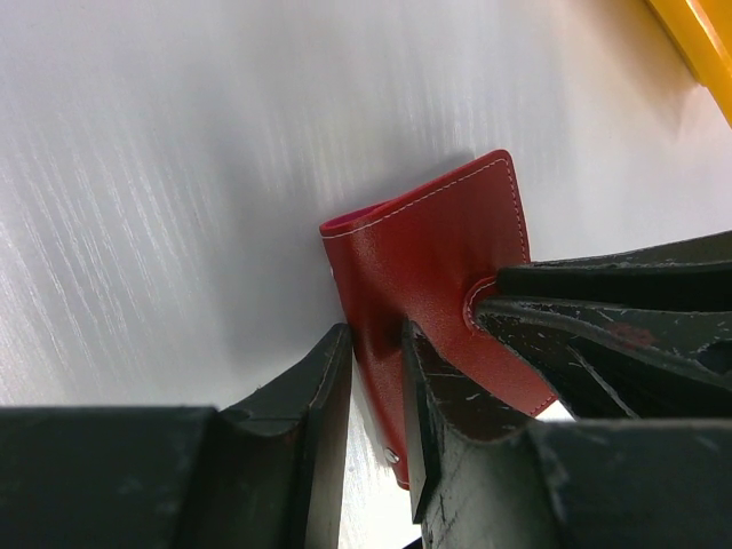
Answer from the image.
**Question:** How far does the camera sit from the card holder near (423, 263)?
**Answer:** 14.6cm.

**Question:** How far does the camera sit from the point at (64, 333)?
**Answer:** 11.2cm.

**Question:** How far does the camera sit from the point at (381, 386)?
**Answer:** 14.9cm.

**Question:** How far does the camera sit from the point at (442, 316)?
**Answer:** 15.3cm.

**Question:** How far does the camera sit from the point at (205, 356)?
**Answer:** 13.1cm.

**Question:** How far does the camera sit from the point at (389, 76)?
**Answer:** 14.0cm.

